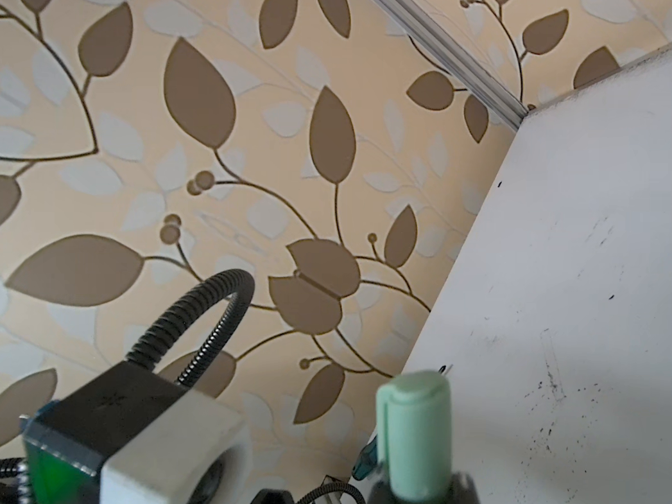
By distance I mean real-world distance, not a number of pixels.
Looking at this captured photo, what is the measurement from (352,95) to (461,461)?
1.913 ft

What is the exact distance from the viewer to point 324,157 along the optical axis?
30.01 inches

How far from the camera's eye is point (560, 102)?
2.234ft

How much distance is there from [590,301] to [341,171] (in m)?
0.476

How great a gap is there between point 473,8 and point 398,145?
0.246m

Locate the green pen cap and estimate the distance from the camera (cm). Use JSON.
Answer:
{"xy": [414, 429], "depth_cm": 8.1}

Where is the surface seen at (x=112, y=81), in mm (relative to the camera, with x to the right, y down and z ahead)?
(-310, -230, 698)

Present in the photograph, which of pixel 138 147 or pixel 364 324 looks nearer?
pixel 138 147

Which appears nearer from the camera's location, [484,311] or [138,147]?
[484,311]

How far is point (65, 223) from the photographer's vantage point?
68.3cm

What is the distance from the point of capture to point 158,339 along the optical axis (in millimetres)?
158

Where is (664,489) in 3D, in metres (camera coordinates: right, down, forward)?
(0.227, 0.155, 0.259)

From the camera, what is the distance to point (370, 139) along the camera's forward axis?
0.781 metres

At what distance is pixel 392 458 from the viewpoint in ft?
0.277

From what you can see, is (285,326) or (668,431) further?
(285,326)

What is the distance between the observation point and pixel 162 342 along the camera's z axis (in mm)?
158

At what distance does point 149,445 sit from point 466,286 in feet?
1.938

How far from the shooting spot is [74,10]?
0.689m
